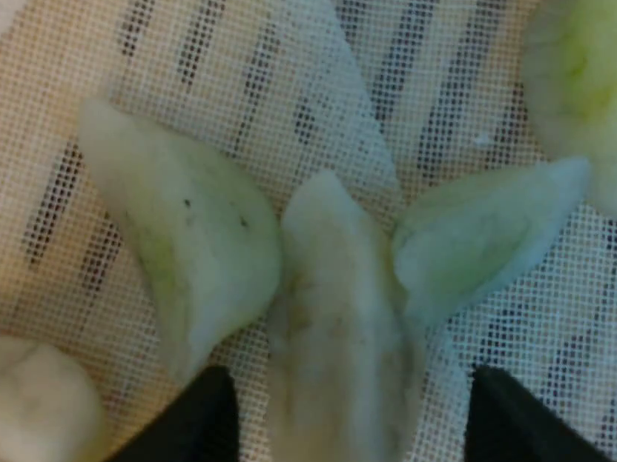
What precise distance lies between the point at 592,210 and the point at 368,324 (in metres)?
0.05

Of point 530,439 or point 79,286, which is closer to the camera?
point 530,439

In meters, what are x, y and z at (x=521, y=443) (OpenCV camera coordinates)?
(0.028, 0.028, 0.088)

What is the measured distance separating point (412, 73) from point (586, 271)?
53mm

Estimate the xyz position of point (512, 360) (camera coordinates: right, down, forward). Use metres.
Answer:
(0.040, 0.026, 0.131)

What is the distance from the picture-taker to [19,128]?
144 mm

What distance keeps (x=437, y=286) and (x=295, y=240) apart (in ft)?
0.09

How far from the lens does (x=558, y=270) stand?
0.13 m

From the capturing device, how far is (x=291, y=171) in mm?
137

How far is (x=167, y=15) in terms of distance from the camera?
145 mm

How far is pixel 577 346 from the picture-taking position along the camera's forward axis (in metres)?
0.13

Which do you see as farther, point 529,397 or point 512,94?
point 512,94

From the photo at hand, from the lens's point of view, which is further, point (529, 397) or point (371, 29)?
point (371, 29)

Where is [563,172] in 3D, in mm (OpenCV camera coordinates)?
(48, -11, 124)

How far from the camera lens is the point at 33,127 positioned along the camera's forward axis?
5.66 inches

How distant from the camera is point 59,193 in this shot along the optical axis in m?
0.14

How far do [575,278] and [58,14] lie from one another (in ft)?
0.40

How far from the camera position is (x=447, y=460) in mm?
130

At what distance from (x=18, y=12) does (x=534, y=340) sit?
0.416ft

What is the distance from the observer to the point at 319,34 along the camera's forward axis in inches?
5.51

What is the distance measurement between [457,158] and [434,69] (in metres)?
0.02
